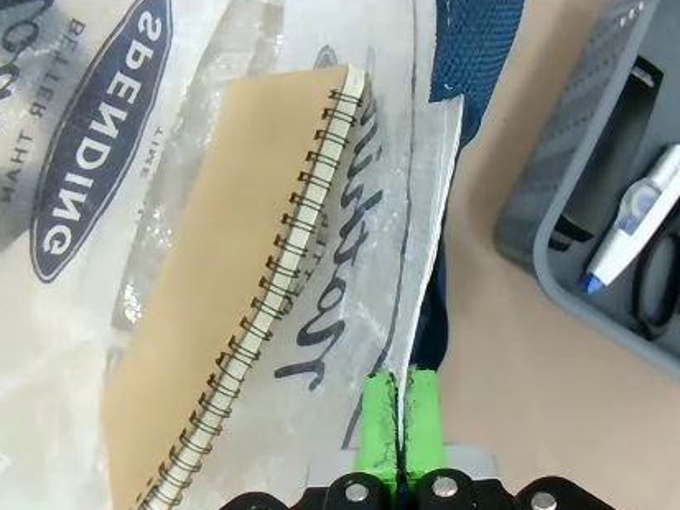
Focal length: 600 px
distance from camera to the spot at x=614, y=418 (inches): 14.4
the spot at x=470, y=315 or the spot at x=224, y=73 farther away: spot at x=470, y=315
the spot at x=608, y=476 depth from viewpoint (inches): 14.4
camera depth of the spot at x=458, y=318 (inches): 13.8
the spot at x=619, y=134 depth (inches): 12.7
